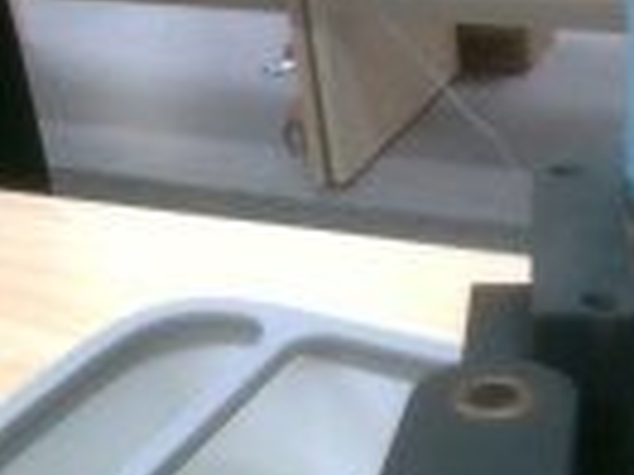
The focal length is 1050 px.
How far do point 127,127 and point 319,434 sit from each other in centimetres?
205.5

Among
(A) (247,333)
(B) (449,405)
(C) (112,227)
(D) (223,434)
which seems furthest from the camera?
(C) (112,227)

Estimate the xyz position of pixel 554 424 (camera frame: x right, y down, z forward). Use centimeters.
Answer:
(1.5, 1.2, 6.7)

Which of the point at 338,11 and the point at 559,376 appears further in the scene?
the point at 338,11

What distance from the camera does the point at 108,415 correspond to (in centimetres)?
22.7

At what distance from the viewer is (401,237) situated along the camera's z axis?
168.9 cm

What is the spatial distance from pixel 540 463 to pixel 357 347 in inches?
6.08

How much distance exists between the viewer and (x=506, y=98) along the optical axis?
6.865 ft

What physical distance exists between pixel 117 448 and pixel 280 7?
5.099ft

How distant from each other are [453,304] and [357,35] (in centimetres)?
140.9

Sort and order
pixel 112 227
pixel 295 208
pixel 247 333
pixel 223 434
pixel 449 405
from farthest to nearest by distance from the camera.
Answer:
pixel 295 208
pixel 112 227
pixel 247 333
pixel 223 434
pixel 449 405

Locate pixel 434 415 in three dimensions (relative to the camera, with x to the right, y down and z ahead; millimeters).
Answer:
(8, 12, 69)

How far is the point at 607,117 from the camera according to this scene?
1961 mm

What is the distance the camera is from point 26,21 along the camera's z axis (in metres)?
2.91

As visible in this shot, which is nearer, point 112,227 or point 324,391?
point 324,391

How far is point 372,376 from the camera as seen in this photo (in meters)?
0.22

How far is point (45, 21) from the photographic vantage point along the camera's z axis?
113.75 inches

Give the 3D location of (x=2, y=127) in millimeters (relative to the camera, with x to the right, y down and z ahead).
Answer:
(-401, -150, 1490)

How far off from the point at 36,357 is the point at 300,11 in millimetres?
1329

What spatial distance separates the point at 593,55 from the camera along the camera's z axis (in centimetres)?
224.0

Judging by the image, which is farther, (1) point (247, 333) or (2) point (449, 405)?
(1) point (247, 333)

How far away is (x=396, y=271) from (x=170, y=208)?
148.6 cm

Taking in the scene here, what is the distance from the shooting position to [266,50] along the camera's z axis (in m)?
2.50
